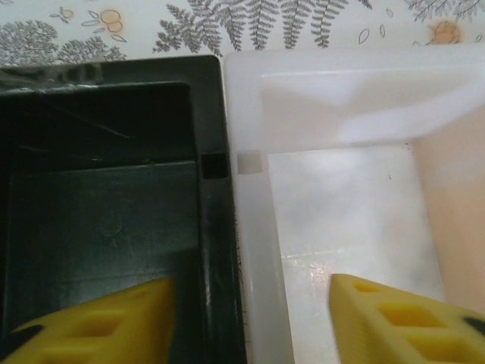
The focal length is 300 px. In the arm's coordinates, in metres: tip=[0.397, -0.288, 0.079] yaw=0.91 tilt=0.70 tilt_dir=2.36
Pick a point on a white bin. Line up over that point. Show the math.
White bin: at (348, 205)
Where the gripper would land: (239, 277)
Gap right in the image ≈ 0.059 m
Gap up in the image ≈ 0.036 m
Image right, in the arm's axes = (cos(yaw), sin(yaw)) = (cos(0.91), sin(0.91)) = (0.614, 0.790)
Image up, in the arm's axes = (-sin(yaw), cos(yaw)) = (-0.790, 0.614)
Move = gap right × image right + gap up × image up = 0.059 × (0.614, 0.790) + 0.036 × (-0.790, 0.614) = (0.008, 0.069) m
Target = tip + move = (0.397, -0.288) + (0.008, 0.069) = (0.405, -0.219) m
Distance to move = √(0.008² + 0.069²) = 0.069 m
Lined up before moving (within 0.02 m)? 0.069 ≥ 0.02, so no
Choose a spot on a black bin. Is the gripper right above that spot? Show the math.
Black bin: at (99, 197)
Where the gripper would land: (239, 277)
Gap right in the image ≈ -0.072 m
Gap up in the image ≈ 0.040 m
Image right, in the arm's axes = (cos(yaw), sin(yaw)) = (cos(0.91), sin(0.91)) = (0.614, 0.790)
Image up, in the arm's axes = (-sin(yaw), cos(yaw)) = (-0.790, 0.614)
Move = gap right × image right + gap up × image up = -0.072 × (0.614, 0.790) + 0.040 × (-0.790, 0.614) = (-0.076, -0.032) m
Target = tip + move = (0.397, -0.288) + (-0.076, -0.032) = (0.321, -0.320) m
Distance to move = √((-0.076)² + (-0.032)²) = 0.082 m
Lined up (within 0.02 m)? 0.082 ≥ 0.02, so no
